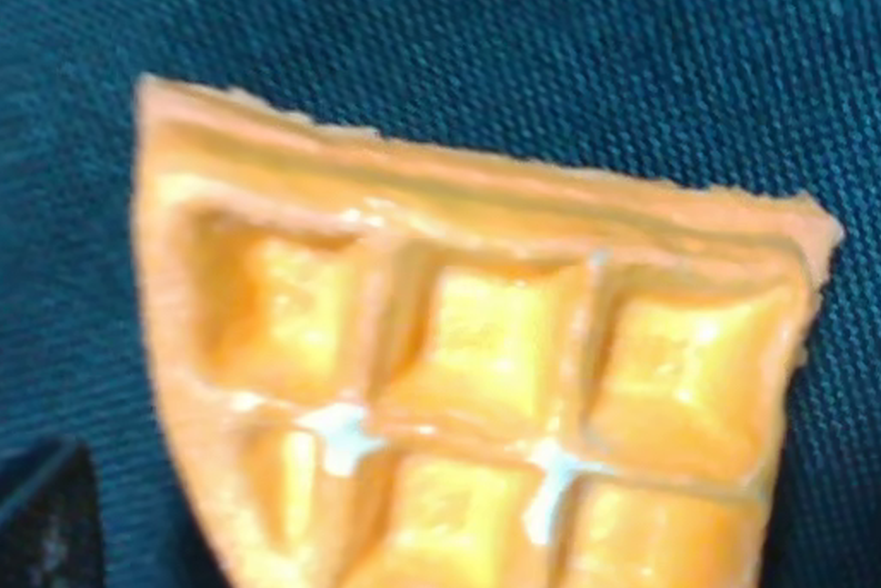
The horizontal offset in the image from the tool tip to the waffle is 0.2 cm left.
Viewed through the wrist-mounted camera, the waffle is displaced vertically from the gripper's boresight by 1.4 cm up.
